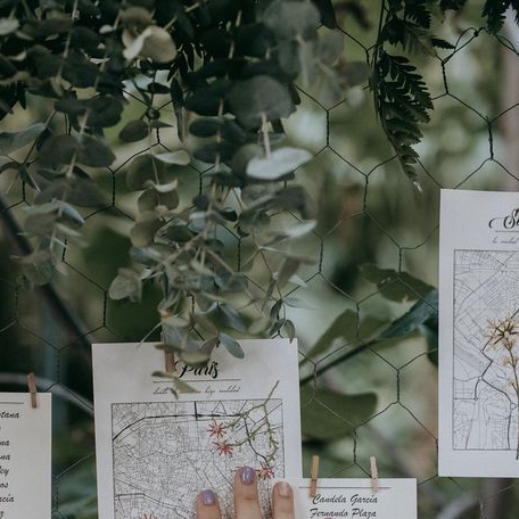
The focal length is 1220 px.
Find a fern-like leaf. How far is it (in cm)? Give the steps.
Pixel: (401, 106)
Edge pixels: (392, 55), (413, 180)
Apparent size = sqrt((413 - 392)**2 + (180 - 55)**2) = 127 px
Actual size ~ 8.8 cm
Distance from the camera = focal length * actual size / apparent size = 1220 * 8.8 / 127 = 84.5 cm
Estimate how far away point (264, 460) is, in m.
0.93
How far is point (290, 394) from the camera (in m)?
0.93
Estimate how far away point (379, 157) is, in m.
0.93
